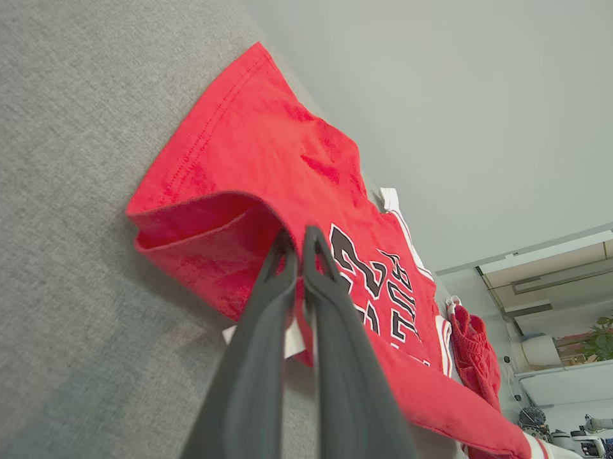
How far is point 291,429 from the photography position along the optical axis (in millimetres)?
174

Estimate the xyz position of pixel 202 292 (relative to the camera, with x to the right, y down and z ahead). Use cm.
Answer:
(-4.7, 2.9, 14.0)

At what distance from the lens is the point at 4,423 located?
0.09 metres

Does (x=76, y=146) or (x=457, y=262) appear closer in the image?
(x=76, y=146)

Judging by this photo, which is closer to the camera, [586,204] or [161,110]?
[161,110]

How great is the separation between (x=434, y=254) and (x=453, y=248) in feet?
0.18

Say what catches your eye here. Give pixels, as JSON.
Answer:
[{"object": "red cloth", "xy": [237, 210]}]

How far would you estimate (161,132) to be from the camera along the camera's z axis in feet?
0.52

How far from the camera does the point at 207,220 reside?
12.4cm

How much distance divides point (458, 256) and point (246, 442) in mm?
1001

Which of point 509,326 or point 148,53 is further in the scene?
point 509,326

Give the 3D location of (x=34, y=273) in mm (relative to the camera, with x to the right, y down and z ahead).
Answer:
(-96, 16, 103)

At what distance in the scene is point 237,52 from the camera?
0.25m

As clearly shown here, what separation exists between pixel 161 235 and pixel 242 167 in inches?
3.17

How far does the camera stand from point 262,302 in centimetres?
7.4

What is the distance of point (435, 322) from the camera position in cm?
38.4

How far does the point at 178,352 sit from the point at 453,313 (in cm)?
45.2

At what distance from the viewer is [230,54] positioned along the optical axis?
0.24 metres
